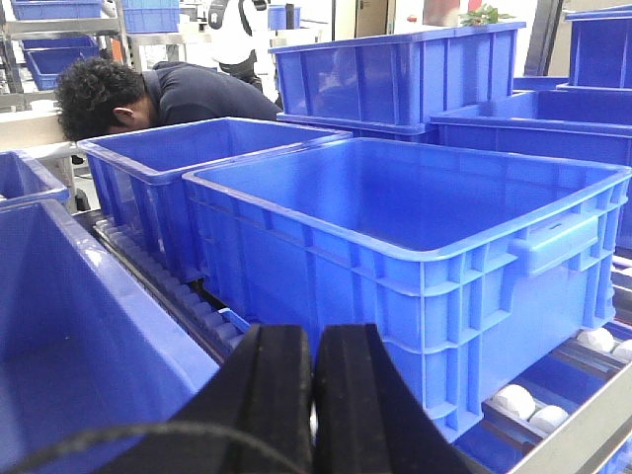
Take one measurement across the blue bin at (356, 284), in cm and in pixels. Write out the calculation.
Physical size ~ 47.8 cm
Edges: (203, 268), (612, 311)
Size in pixels = sqrt((612 - 203)**2 + (311 - 268)**2) = 411 px
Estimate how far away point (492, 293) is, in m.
0.366
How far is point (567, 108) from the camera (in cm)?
101.7
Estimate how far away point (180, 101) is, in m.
1.394
